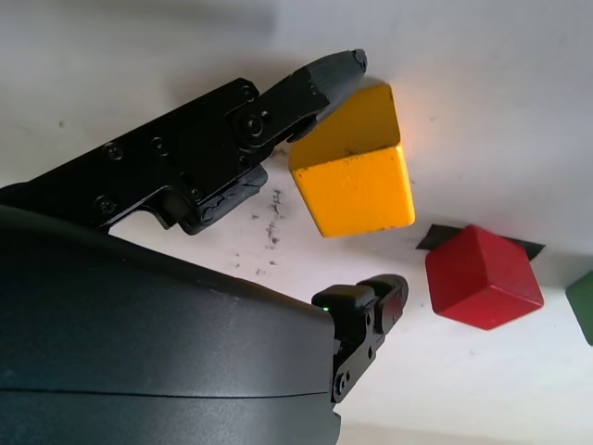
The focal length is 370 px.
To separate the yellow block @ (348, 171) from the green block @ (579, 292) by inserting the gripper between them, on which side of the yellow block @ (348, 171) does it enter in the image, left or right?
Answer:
right
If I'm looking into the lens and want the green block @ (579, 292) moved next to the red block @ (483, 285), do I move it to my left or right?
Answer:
right
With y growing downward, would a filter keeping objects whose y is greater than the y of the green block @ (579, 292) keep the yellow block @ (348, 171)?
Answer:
no
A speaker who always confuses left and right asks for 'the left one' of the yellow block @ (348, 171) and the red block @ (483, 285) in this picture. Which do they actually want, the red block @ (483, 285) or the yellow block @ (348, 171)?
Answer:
the red block
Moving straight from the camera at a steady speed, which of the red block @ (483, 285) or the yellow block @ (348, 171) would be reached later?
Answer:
the red block
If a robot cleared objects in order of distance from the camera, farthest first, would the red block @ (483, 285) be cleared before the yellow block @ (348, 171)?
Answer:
yes
